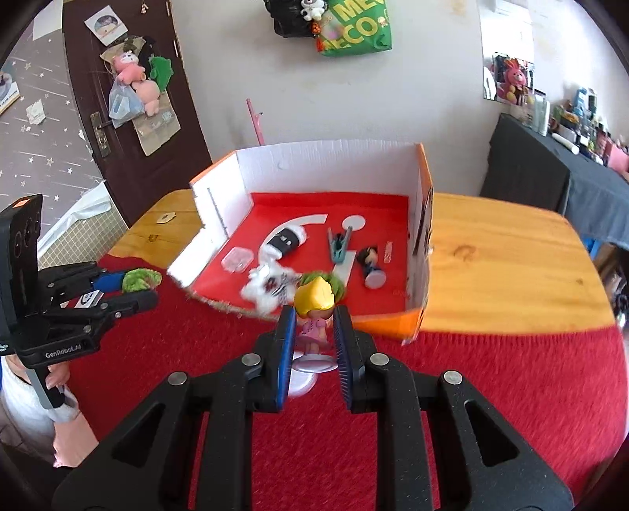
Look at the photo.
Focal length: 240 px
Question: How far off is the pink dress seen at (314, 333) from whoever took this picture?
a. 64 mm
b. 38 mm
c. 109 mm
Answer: c. 109 mm

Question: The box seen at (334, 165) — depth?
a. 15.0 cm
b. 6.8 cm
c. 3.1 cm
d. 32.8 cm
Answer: d. 32.8 cm

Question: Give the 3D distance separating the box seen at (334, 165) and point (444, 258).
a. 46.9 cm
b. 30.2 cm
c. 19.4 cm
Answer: c. 19.4 cm

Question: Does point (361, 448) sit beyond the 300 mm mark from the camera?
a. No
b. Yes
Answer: a. No

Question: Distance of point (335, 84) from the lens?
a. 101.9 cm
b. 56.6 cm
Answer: a. 101.9 cm

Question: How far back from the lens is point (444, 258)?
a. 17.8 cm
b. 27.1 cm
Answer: b. 27.1 cm

